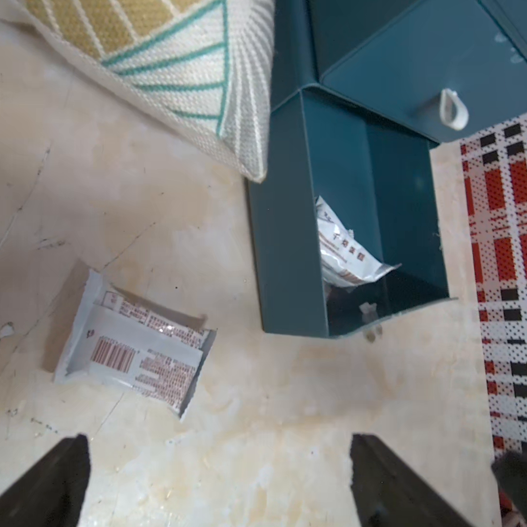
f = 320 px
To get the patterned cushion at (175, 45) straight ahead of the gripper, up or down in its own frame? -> up
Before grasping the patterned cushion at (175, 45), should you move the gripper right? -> nope
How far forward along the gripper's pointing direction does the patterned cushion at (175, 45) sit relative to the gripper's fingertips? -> 7.0 cm
